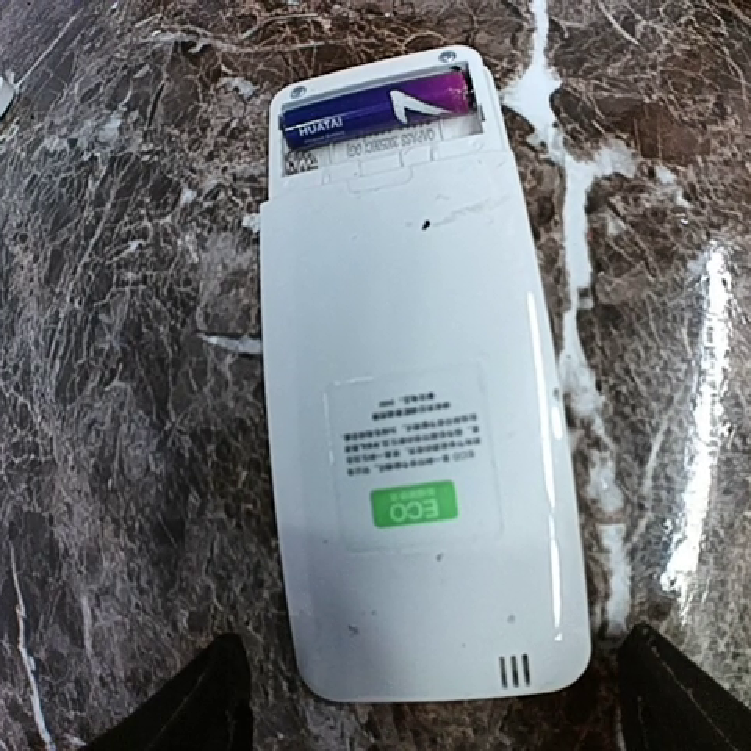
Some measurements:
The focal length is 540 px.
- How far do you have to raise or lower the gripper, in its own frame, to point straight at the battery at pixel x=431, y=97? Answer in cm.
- Up by 10.0 centimeters.
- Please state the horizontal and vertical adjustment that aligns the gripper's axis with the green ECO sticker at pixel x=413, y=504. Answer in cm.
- Left by 0.4 centimeters / up by 3.0 centimeters.
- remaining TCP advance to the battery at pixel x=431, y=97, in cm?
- 6.3 centimeters.
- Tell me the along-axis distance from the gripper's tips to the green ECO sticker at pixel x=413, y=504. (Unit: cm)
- 1.1 centimeters.
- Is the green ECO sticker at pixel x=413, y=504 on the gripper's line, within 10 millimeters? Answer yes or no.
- No.
